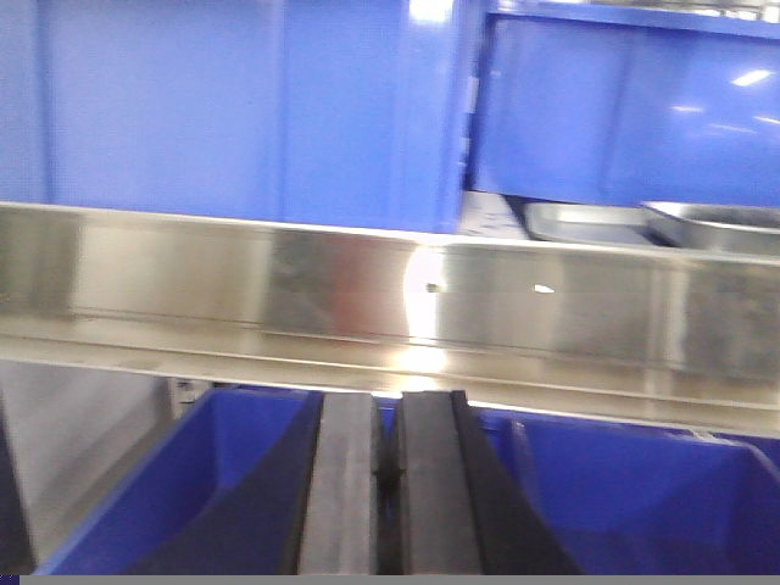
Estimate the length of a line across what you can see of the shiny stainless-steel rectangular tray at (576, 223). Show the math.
Real size: about 9.9 cm
Edge pixels: (526, 220), (647, 228)
Size in pixels = sqrt((647 - 526)^2 + (228 - 220)^2) = 121 px
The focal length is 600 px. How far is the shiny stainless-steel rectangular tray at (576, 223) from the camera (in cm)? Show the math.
Distance = focal length * real size / size in pixels = 600 * 9.9 / 121 = 49.1 cm
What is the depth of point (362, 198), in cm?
35.4
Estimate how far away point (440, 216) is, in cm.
35.1
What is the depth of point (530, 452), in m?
0.832
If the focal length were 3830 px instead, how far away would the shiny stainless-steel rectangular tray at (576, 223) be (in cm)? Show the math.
Distance = focal length * real size / size in pixels = 3830 * 9.9 / 121 = 313.4 cm
